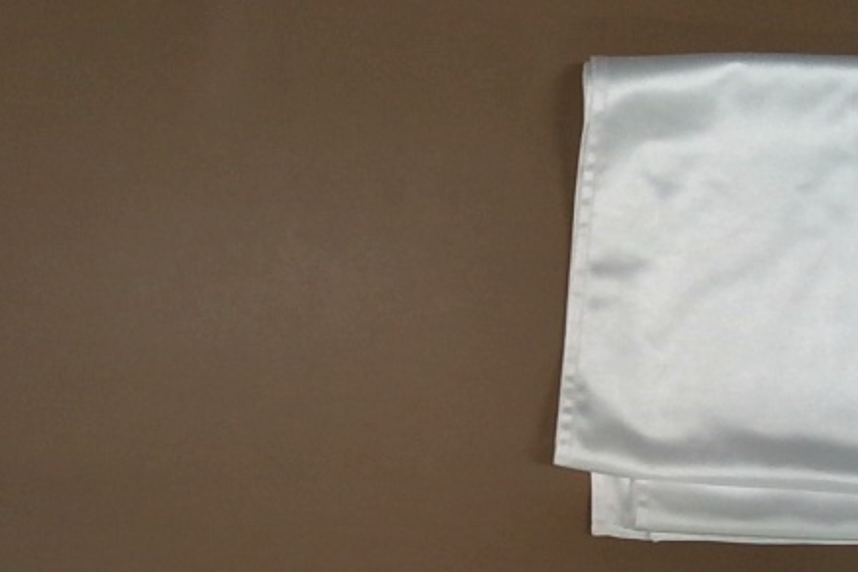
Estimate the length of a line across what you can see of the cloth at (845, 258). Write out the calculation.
Physical size ≈ 35.8 cm
Opposite edges: (841, 543), (849, 59)
Size in pixels = sqrt((849 - 841)^2 + (543 - 59)^2) = 484 px
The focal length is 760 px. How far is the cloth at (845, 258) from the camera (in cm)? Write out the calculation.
Distance = focal length * physical size / size in pixels = 760 * 35.8 / 484 = 56.2 cm
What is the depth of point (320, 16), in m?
0.572
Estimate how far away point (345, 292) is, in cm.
58.4
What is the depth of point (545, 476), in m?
0.587
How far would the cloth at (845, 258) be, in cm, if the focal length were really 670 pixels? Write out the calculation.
Distance = focal length * physical size / size in pixels = 670 * 35.8 / 484 = 49.6 cm
